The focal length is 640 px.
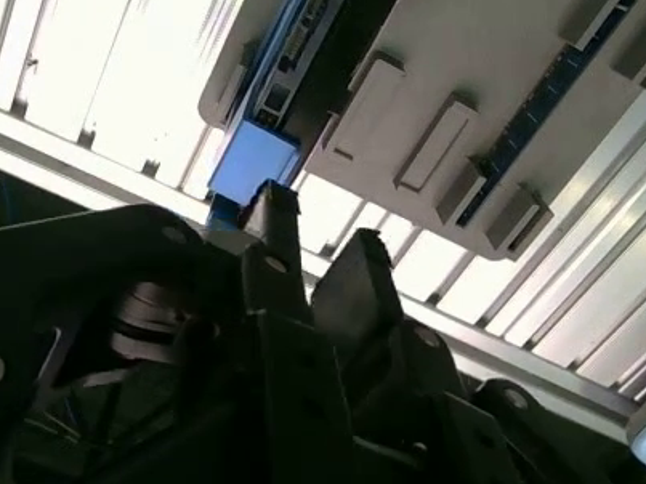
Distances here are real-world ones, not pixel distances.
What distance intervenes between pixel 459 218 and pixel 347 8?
200 millimetres

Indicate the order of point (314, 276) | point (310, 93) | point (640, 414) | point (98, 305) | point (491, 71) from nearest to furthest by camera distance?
1. point (98, 305)
2. point (310, 93)
3. point (491, 71)
4. point (314, 276)
5. point (640, 414)

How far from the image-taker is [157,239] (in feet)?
0.358

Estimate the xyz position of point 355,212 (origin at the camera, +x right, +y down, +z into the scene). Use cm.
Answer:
(1.9, -1.8, 39.1)

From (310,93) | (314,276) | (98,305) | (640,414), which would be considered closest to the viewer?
(98,305)

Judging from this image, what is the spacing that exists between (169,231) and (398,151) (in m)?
0.264

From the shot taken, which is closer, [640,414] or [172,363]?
[172,363]

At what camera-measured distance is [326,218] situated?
0.392 metres

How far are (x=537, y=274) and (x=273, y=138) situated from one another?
273 mm

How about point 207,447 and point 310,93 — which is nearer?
point 207,447

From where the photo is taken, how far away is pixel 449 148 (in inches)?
14.01

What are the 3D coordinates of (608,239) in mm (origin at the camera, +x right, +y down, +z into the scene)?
(176, -1, 408)

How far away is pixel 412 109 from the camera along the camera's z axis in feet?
1.150

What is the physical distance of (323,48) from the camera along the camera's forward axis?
0.190m

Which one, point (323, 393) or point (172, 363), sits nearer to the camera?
point (323, 393)

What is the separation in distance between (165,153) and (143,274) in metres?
0.278

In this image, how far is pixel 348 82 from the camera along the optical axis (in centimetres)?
19.5

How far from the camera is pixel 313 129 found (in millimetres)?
201

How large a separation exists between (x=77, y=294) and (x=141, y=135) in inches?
11.32

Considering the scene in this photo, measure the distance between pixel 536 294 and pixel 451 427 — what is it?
0.352 meters

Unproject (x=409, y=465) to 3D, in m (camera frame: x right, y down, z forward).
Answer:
(0.013, 0.033, 0.094)

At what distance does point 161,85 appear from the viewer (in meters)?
0.349

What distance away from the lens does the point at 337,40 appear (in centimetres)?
18.9
